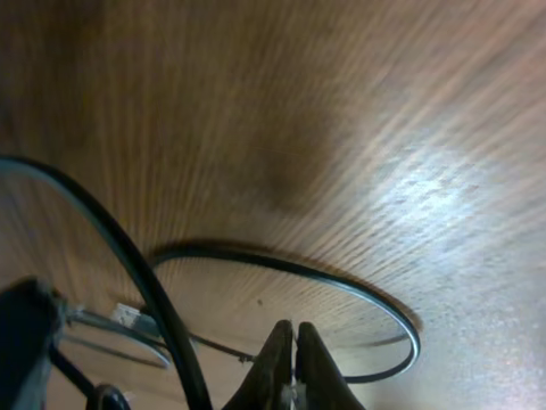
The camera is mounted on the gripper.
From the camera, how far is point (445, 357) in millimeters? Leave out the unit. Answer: 150
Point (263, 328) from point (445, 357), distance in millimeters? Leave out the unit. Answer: 84
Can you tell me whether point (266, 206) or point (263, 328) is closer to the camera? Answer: point (266, 206)
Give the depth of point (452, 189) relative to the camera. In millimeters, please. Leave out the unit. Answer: 68
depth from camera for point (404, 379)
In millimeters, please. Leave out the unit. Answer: 198
